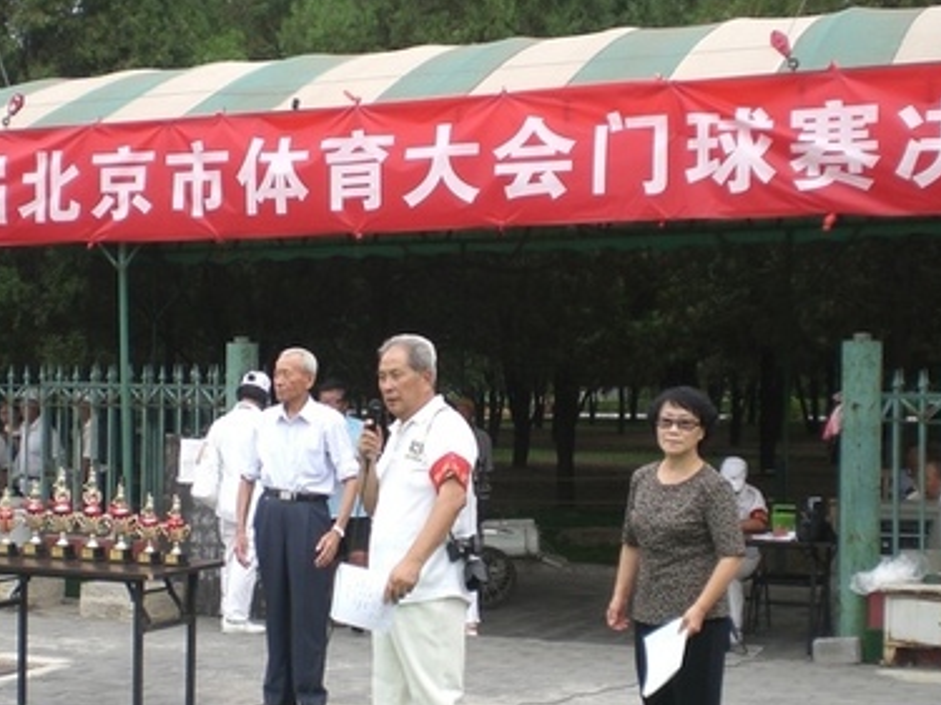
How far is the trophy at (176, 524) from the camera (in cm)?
716.0
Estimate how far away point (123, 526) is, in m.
7.254
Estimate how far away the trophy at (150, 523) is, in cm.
721.4
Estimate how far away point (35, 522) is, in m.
7.504
